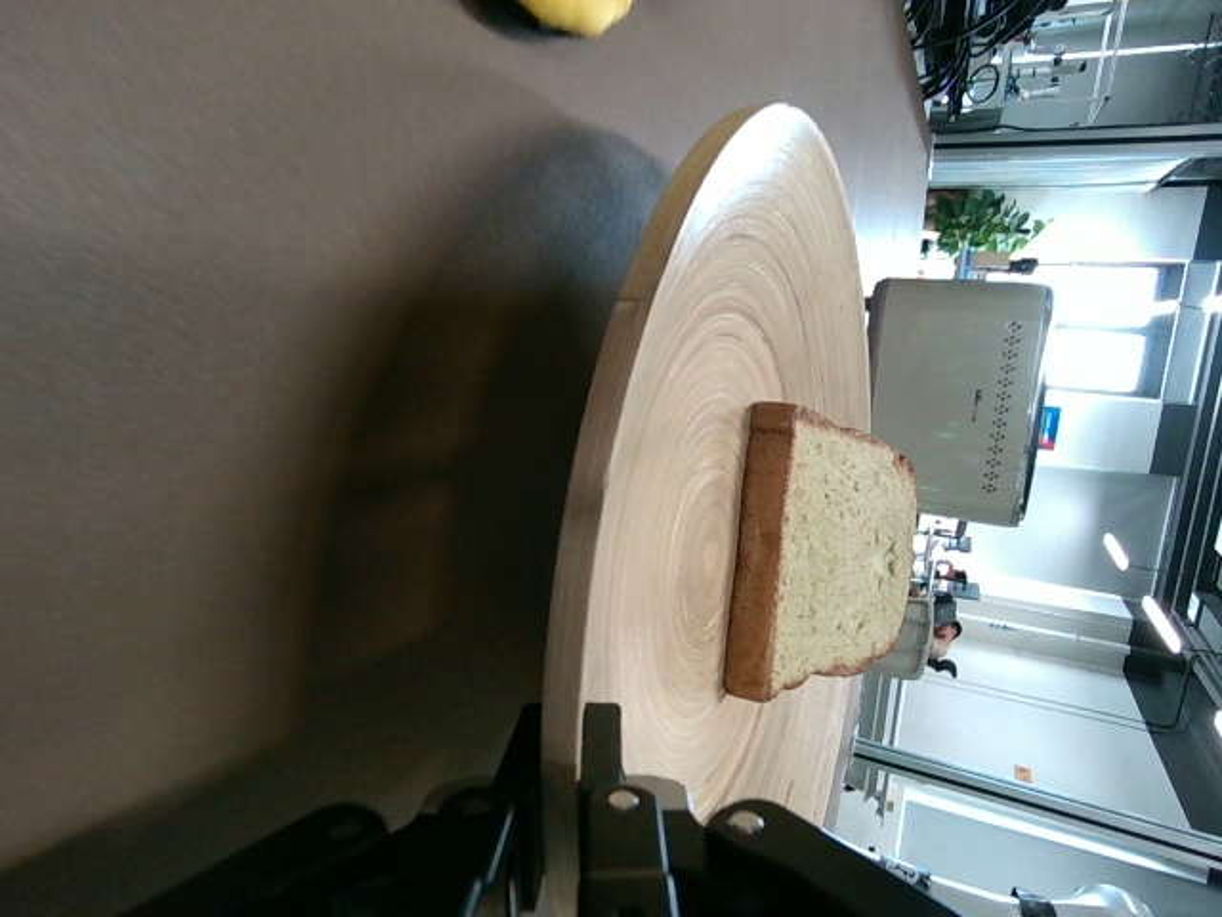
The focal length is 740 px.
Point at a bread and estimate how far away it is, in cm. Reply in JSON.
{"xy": [829, 491], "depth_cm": 29.3}
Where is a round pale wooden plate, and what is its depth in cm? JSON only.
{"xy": [739, 314], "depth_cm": 24.3}
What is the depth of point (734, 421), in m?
0.259
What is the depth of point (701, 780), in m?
0.254
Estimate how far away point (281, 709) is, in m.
0.132
